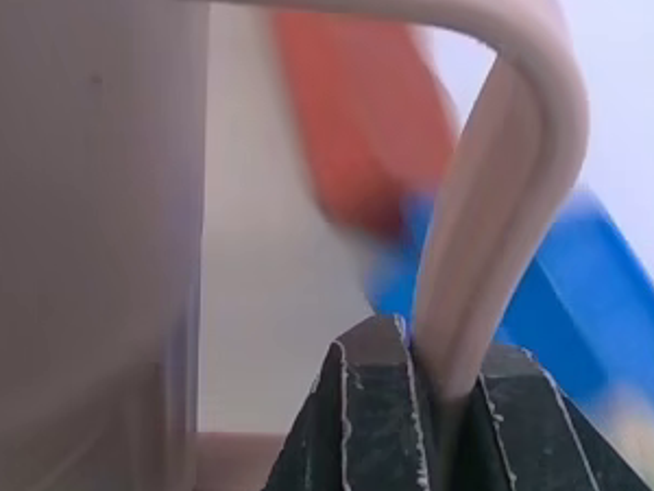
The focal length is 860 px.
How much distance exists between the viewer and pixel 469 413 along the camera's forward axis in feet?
0.249

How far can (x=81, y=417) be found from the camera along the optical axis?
7.7 centimetres

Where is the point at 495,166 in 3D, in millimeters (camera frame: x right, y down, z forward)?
(13, -6, 67)

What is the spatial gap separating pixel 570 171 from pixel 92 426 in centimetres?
4.8

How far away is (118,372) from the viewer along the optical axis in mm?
78

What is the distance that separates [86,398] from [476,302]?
0.035 metres

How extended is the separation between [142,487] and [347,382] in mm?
31

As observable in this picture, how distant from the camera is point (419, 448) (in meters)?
0.068

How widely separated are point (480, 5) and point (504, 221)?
0.018m

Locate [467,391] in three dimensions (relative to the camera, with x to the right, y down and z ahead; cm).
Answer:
(1.3, 1.3, 7.7)

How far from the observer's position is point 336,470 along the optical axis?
0.066m

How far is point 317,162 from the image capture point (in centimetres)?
45.5

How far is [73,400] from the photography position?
7.5 centimetres

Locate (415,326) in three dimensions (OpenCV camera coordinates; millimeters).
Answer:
(8, 7, 79)

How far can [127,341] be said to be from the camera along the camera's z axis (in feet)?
0.255

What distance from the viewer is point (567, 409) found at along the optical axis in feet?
0.241
